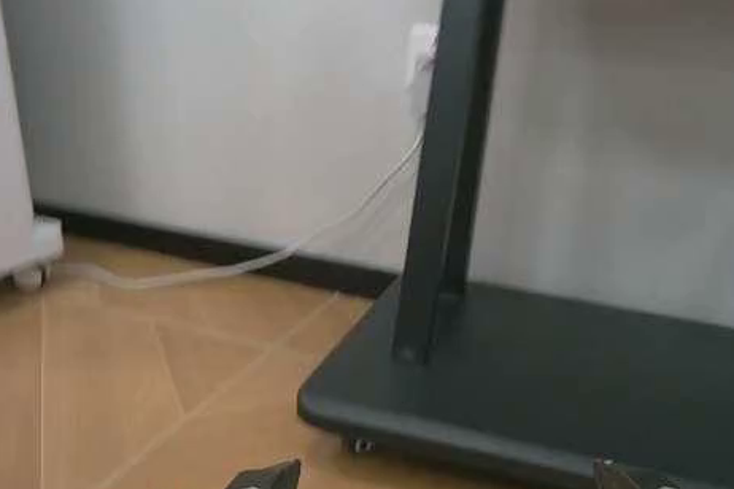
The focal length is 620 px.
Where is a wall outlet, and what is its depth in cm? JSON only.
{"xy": [420, 56], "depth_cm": 86.9}
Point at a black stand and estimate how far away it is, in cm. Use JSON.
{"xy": [533, 388], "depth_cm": 66.7}
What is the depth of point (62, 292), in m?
0.976
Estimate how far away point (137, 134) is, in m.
1.075
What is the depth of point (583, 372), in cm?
71.0
